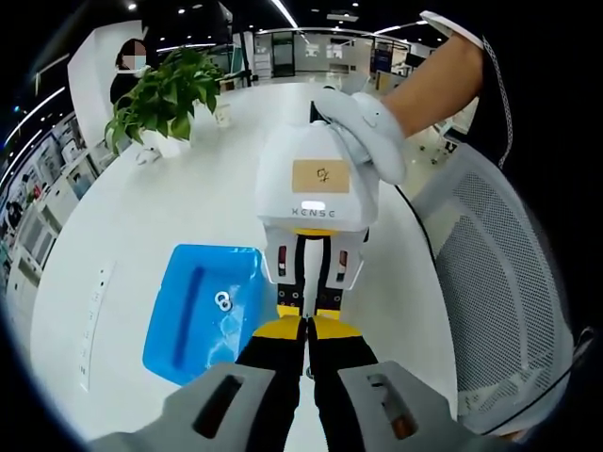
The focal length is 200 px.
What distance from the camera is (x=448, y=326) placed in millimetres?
192

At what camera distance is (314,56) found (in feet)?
13.31

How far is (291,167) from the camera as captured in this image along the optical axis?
0.09m

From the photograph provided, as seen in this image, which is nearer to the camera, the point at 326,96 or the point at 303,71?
the point at 326,96

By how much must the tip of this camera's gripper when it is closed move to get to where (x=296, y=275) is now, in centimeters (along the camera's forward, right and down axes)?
(5.2, -1.2, -1.7)

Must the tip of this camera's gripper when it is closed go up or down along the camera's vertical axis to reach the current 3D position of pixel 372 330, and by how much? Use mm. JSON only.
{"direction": "down", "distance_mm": 64}

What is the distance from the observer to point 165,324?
0.17 meters

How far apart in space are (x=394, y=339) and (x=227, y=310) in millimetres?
206

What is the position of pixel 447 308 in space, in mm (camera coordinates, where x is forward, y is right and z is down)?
(247, 233, 134)

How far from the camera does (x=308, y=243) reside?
0.29 m

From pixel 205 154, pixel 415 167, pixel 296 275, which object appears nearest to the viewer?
pixel 296 275

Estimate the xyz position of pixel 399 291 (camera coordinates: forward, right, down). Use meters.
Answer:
(0.234, 0.125, 0.085)

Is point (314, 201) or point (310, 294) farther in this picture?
point (310, 294)

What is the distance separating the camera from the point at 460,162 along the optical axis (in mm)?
243

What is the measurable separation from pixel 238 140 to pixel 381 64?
549.7 cm

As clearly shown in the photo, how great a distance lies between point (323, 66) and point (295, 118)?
5.52 m

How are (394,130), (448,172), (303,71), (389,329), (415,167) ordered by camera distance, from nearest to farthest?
(394,130), (389,329), (448,172), (415,167), (303,71)

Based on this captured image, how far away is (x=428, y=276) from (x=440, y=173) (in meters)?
0.18

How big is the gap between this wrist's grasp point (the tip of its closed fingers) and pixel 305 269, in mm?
146

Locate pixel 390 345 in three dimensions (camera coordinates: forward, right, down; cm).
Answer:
(18.9, 10.0, 13.9)

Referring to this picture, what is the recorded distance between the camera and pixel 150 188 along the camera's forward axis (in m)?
0.40

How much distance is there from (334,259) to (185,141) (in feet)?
1.98

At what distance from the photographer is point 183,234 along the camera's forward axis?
30.1 centimetres

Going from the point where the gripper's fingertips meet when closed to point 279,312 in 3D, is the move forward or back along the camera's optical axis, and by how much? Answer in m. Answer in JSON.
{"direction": "forward", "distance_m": 0.054}

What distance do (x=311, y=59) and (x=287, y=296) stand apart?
20.420 ft

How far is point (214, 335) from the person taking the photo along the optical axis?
0.642 feet

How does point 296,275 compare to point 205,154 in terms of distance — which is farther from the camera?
point 205,154
